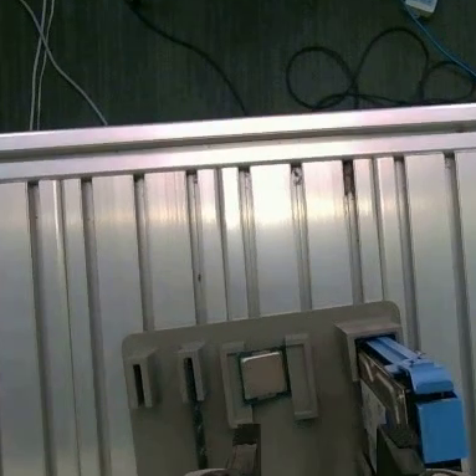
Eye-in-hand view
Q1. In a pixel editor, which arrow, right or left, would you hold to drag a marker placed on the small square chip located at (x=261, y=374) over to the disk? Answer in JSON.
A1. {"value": "right"}

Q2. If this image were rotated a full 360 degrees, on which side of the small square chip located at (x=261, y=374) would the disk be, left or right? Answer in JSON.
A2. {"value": "right"}

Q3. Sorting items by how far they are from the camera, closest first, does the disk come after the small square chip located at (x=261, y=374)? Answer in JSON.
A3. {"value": "no"}

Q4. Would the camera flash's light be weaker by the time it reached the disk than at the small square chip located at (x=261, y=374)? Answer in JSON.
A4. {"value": "no"}

